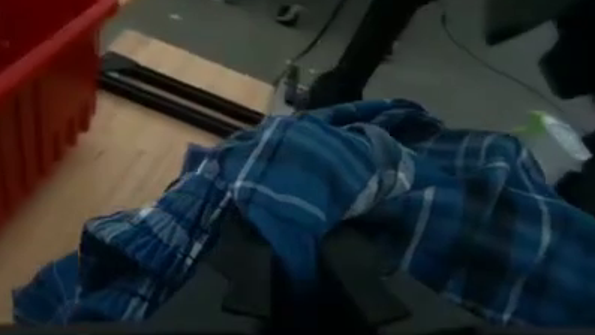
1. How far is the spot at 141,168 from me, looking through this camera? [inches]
27.2 inches
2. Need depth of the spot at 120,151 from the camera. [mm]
699 millimeters
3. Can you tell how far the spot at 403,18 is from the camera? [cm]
57.2 centimeters
